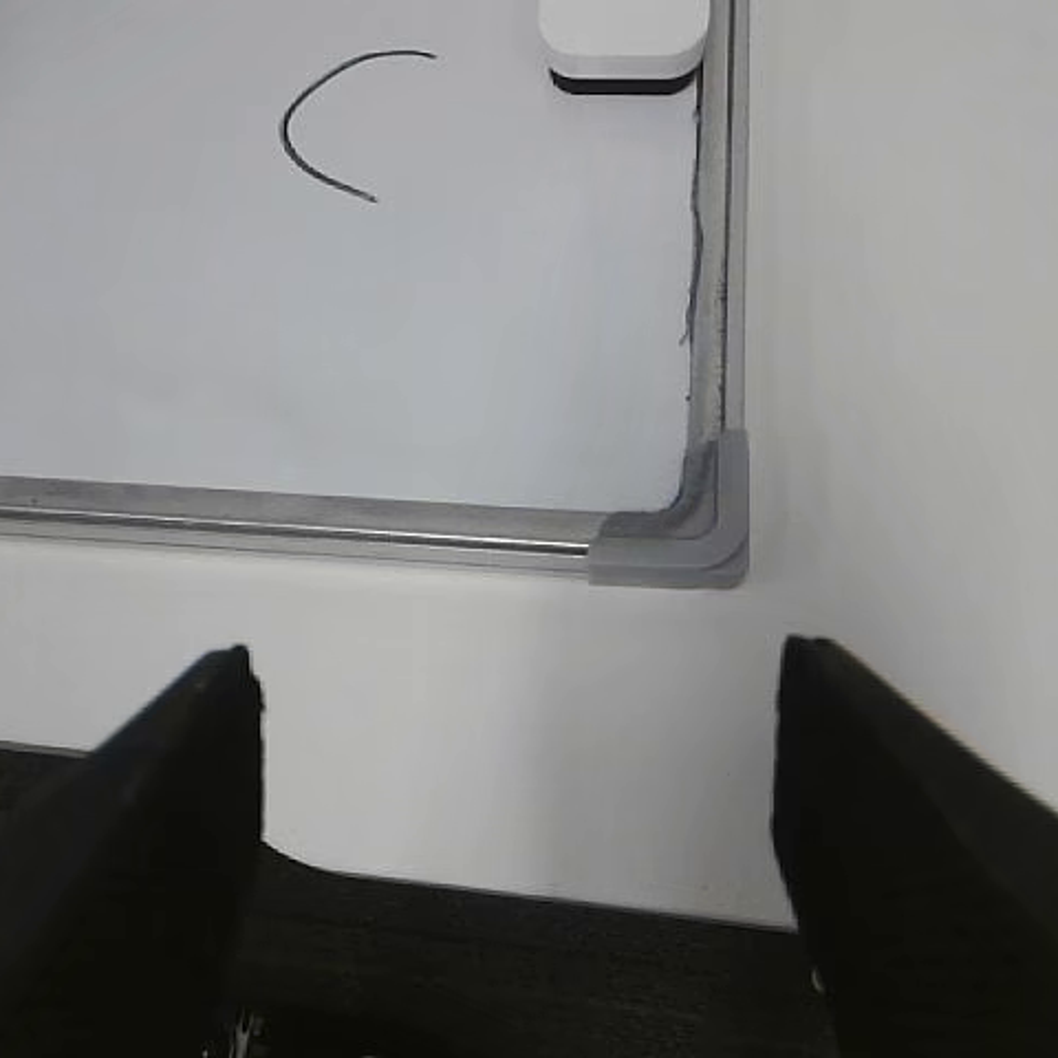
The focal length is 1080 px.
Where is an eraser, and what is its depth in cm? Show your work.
Location: (624, 38)
Edge pixels: (547, 48), (704, 48)
Size in the image = 704 - 547 = 157 px
True size: about 5.3 cm
Distance from the camera = focal length * true size / size in the image = 1080 * 5.3 / 157 = 36.5 cm
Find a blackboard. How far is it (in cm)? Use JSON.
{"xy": [679, 543], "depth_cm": 30.0}
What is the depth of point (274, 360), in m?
0.349
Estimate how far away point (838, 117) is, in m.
0.380
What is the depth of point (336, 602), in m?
0.312
